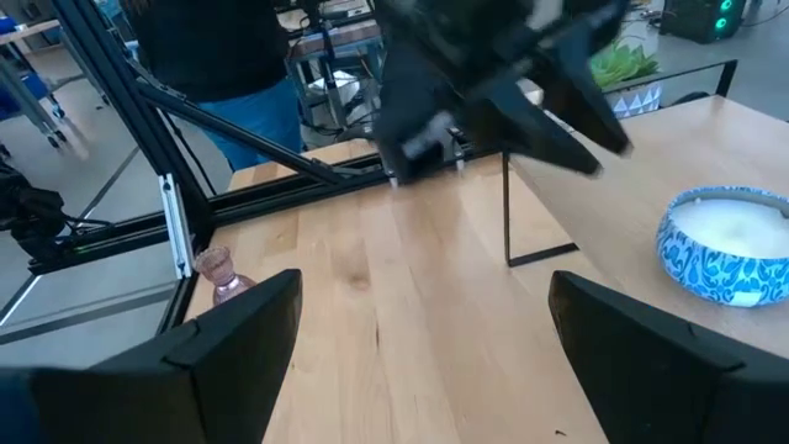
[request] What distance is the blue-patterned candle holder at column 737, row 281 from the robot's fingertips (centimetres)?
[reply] The separation between the fingertips and the blue-patterned candle holder measures 16.3 cm.
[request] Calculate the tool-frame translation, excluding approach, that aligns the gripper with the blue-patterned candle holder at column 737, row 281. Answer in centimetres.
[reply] The alignment correction needed for the blue-patterned candle holder at column 737, row 281 in the end effector's frame is 14.6 cm to the right and 3.3 cm down.
